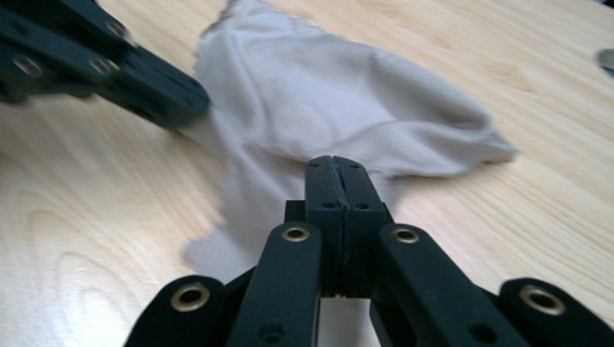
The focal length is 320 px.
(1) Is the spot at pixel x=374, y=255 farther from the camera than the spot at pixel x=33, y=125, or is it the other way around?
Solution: the spot at pixel x=33, y=125
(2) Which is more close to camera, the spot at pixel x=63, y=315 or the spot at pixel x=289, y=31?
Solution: the spot at pixel x=63, y=315
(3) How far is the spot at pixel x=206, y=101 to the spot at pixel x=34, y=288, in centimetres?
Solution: 11.2 centimetres
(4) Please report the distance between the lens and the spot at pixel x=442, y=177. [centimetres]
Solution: 18.5 centimetres
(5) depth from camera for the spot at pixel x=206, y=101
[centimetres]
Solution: 16.1 centimetres
